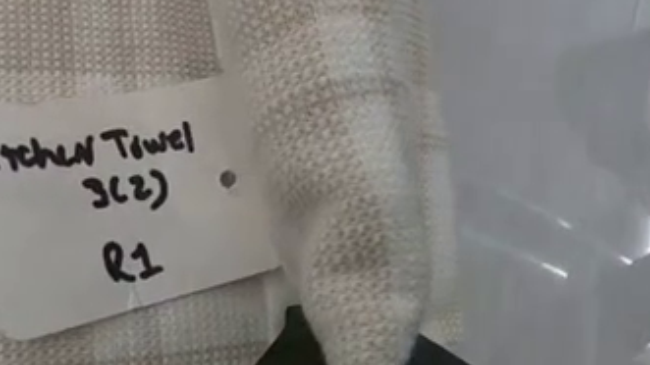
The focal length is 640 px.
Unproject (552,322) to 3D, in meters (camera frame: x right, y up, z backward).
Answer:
(0.046, -0.029, -0.130)

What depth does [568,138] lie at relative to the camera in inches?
5.80

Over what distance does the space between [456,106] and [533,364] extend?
5.4cm

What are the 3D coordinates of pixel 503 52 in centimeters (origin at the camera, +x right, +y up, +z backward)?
(3.9, 2.9, -14.6)

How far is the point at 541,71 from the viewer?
5.91 inches

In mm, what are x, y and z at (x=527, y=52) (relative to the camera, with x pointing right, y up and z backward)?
(45, 29, -150)

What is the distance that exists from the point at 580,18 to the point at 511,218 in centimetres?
5.9

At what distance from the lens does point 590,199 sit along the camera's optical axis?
0.145 m

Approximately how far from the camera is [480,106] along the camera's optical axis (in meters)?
0.139

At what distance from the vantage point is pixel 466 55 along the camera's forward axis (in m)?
0.141

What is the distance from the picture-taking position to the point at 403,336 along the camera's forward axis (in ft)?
0.275

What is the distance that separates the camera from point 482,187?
0.133m

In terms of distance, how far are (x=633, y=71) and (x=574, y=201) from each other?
0.043 m

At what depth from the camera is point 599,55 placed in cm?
16.0

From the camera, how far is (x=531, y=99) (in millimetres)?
146
